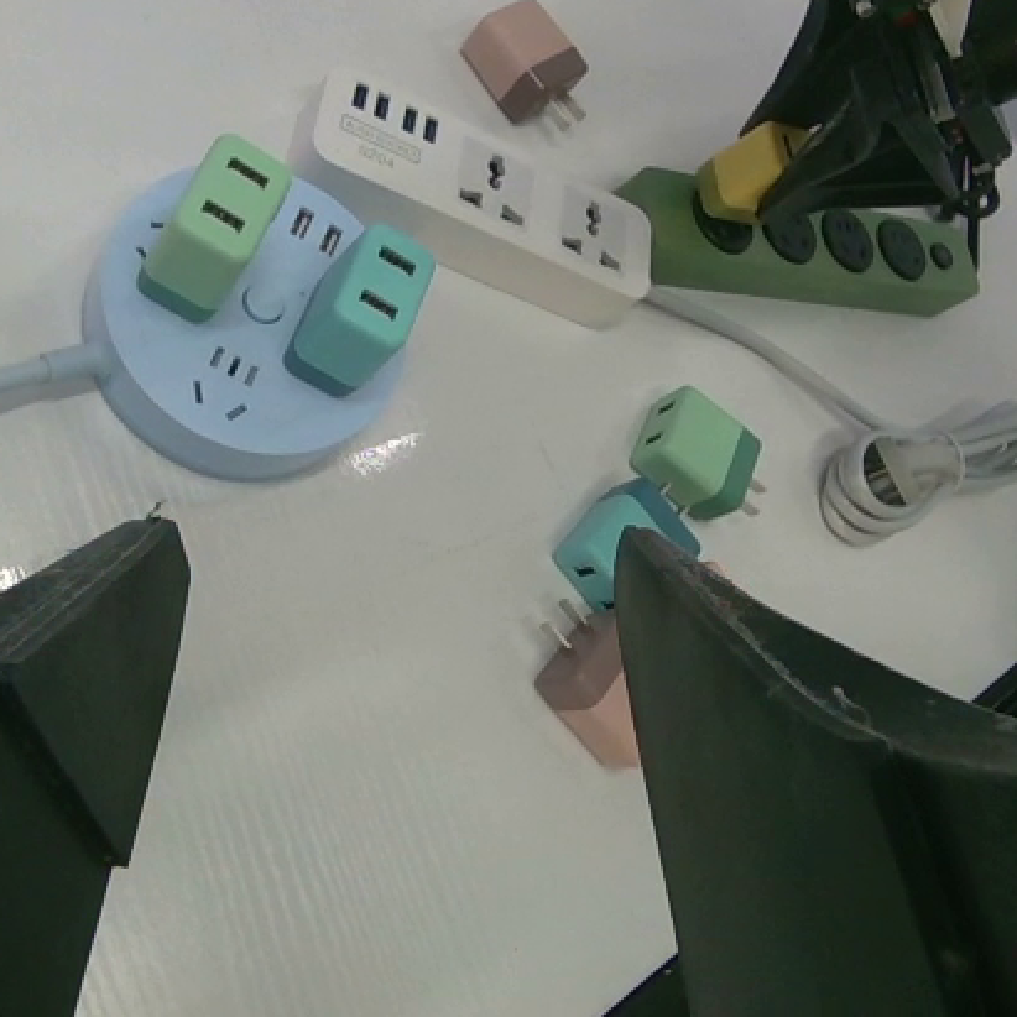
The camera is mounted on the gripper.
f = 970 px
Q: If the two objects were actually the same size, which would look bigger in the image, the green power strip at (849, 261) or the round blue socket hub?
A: The round blue socket hub.
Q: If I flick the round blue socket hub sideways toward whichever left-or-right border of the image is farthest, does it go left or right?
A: Right.
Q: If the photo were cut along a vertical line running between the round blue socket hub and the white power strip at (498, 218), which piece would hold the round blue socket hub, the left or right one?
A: Left.
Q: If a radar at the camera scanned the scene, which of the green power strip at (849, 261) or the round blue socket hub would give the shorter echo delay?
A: The round blue socket hub.
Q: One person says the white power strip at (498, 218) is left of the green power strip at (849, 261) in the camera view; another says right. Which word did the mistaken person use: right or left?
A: Right.
